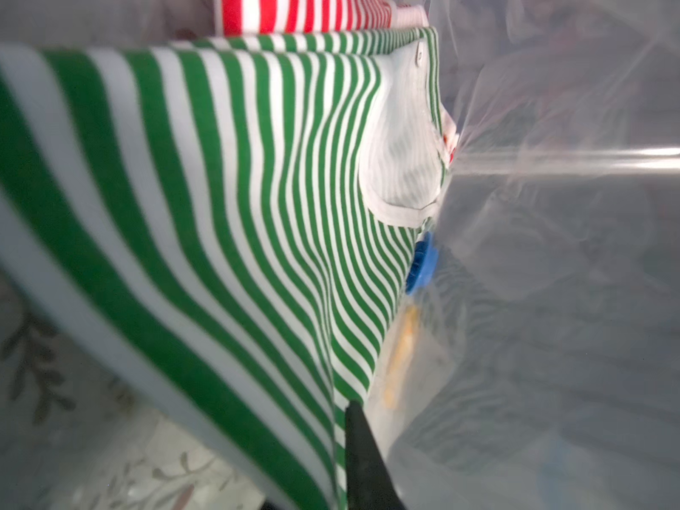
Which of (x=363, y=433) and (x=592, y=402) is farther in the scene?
(x=592, y=402)

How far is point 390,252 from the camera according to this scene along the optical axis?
185mm

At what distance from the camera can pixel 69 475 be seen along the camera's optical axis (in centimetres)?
7.2

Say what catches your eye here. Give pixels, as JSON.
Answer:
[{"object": "green fabric", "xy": [188, 198]}]

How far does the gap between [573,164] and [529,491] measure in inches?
21.30

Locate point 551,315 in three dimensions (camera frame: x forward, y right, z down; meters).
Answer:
(0.503, 0.361, 0.098)

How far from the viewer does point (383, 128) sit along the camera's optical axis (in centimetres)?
16.0

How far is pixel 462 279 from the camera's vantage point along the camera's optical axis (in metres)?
0.574

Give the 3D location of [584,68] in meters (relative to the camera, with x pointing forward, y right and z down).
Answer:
(0.435, 0.361, -0.259)

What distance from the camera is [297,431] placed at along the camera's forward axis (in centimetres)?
7.8

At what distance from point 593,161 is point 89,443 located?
2.499ft

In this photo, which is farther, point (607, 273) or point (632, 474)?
point (607, 273)

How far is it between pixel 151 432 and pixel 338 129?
12.4cm

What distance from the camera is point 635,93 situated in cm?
44.9

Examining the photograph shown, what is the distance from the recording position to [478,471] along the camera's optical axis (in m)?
0.461

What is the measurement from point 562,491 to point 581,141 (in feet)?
1.801

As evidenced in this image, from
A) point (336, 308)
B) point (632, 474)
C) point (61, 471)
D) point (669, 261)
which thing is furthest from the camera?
point (669, 261)

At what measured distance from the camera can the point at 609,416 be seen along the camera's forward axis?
43.5cm
